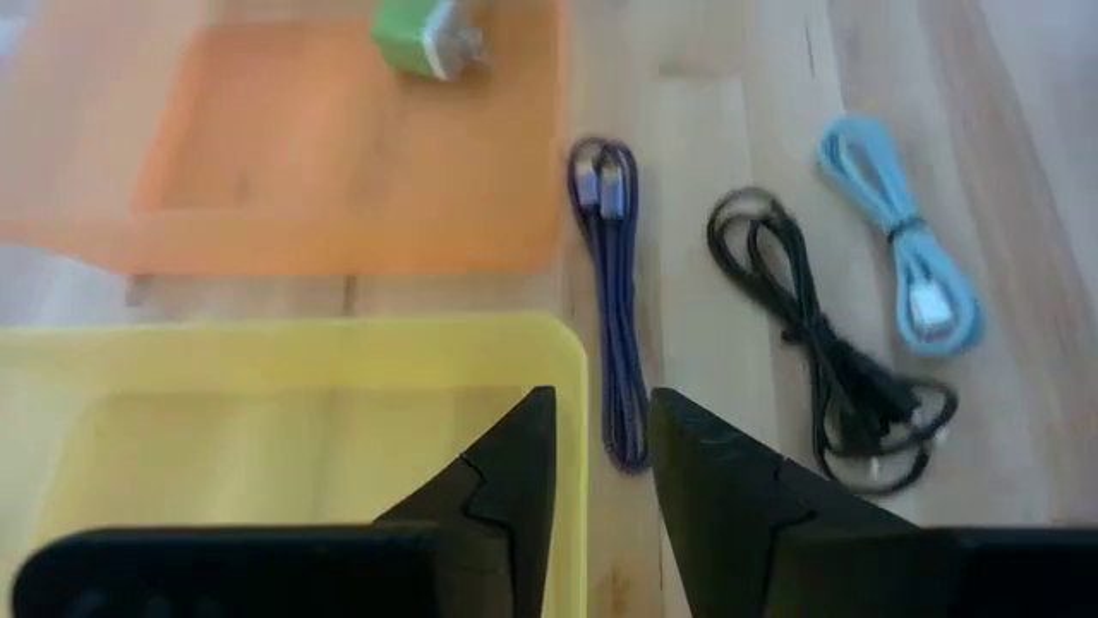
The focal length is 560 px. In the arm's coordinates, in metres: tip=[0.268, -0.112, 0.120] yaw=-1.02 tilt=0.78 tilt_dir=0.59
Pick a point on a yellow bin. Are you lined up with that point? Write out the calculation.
Yellow bin: at (294, 412)
Spot straight below the gripper: (595, 487)
Error right in the picture ≈ -0.125 m
Error up in the picture ≈ 0.032 m
Picture right, in the arm's axes = (cos(yaw), sin(yaw)) = (cos(-1.02), sin(-1.02)) = (0.523, -0.852)
Picture up, in the arm's axes = (-sin(yaw), cos(yaw)) = (0.852, 0.523)
Move = error right * picture right + error up * picture up = -0.125 * (0.523, -0.852) + 0.032 * (0.852, 0.523) = (-0.038, 0.123) m
Goal = tip + move = (0.268, -0.112) + (-0.038, 0.123) = (0.230, 0.011) m
Distance to move = sqrt((-0.038)^2 + 0.123^2) = 0.129 m
Lined up (within 0.02 m)? 0.129 >= 0.02, so no
